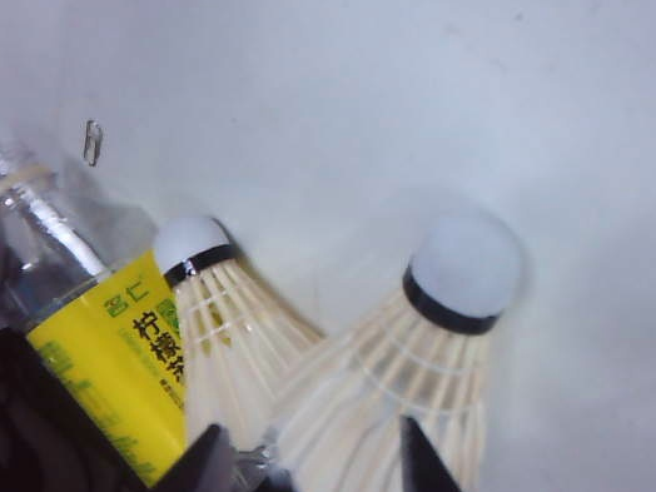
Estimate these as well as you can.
whats the distance gripper tips -> the paperclip
Measure in inches. No need to be exact. 8 inches
